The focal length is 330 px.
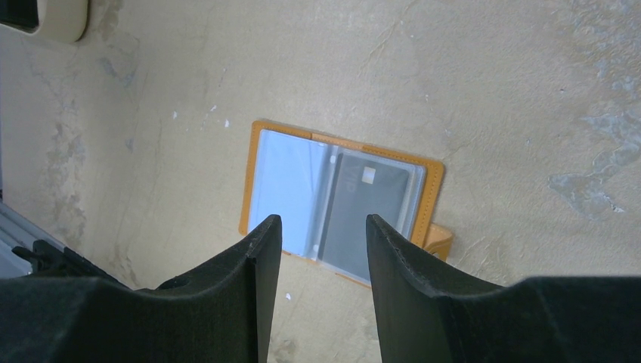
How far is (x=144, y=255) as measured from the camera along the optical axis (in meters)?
0.38

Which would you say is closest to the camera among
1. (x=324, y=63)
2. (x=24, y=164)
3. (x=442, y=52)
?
(x=442, y=52)

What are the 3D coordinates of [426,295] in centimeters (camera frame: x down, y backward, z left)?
(2.0, -6.1, -1.9)

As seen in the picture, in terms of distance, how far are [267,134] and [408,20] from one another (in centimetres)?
13.3

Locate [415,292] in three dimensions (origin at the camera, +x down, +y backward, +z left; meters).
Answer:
(0.022, -0.068, -0.018)

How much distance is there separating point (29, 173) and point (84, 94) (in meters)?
0.20

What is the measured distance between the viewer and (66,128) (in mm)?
430

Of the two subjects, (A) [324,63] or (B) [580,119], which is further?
(A) [324,63]

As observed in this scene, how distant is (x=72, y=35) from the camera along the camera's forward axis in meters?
0.39

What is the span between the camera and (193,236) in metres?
0.34

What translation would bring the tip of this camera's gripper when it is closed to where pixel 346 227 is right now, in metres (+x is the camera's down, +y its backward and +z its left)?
(0.016, -0.104, -0.017)

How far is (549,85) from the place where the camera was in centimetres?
18.5

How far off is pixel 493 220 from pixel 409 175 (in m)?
0.06

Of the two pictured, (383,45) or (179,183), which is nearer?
(383,45)

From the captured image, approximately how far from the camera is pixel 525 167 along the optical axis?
19.5cm

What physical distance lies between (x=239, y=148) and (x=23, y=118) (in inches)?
16.65

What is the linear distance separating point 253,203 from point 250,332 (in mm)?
209

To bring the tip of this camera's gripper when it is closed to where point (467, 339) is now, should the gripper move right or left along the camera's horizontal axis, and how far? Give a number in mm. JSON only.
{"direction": "right", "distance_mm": 24}

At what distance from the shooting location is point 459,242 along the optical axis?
0.22 meters

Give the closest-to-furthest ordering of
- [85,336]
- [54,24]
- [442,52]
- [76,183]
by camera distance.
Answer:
[85,336], [442,52], [54,24], [76,183]

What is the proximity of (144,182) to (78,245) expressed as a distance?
18.8 centimetres

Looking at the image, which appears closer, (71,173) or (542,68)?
(542,68)

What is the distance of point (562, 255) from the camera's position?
0.19 meters

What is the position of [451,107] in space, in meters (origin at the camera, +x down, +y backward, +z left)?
(-0.051, -0.210, -0.080)

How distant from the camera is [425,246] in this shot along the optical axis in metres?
0.23

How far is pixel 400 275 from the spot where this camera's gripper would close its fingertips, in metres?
0.07

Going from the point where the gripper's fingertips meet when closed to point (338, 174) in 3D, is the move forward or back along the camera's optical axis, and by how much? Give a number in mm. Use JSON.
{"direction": "forward", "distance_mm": 95}
